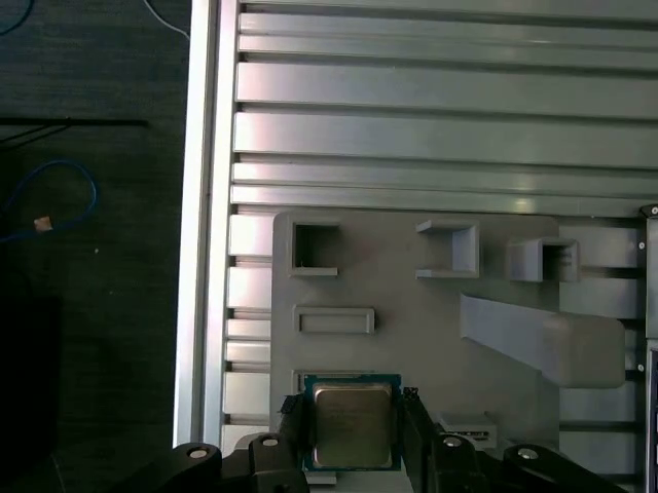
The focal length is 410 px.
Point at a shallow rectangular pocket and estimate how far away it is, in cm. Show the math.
Location: (334, 321)
Endpoints: (293, 319), (374, 321)
Apparent size = √((374 - 293)² + (321 - 319)²) = 81 px
True size ≈ 5.8 cm
Depth = focal length · true size / apparent size = 410 · 5.8 / 81 = 29.4 cm
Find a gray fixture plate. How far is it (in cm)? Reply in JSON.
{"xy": [411, 340], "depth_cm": 30.4}
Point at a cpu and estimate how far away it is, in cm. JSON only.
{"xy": [352, 416], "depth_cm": 14.8}
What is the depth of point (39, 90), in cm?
117.6
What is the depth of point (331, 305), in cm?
30.3
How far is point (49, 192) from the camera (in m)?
1.162
